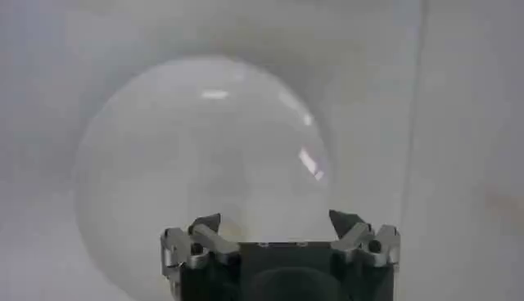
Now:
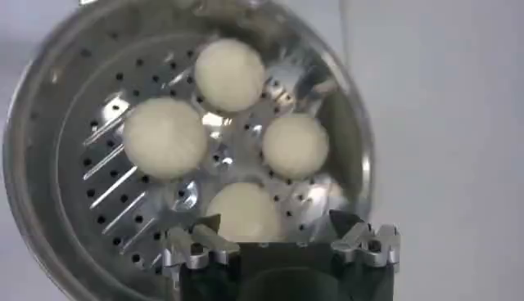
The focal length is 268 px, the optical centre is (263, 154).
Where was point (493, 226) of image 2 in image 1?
out of view
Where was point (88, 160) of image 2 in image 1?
out of view
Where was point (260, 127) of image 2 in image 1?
out of view
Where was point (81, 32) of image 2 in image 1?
out of view
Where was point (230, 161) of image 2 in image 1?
out of view
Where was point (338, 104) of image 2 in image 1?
out of view
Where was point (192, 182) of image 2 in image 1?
out of view
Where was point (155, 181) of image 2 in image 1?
out of view
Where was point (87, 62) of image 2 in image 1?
out of view
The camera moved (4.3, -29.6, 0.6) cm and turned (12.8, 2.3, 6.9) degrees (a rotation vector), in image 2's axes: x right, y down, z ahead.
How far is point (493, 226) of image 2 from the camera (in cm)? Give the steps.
Match in image 1: out of view, so can't triangulate
Depth by eye: about 52.9 cm
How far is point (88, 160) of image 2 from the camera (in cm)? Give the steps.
Match in image 1: out of view, so can't triangulate
Depth by eye: about 23.7 cm
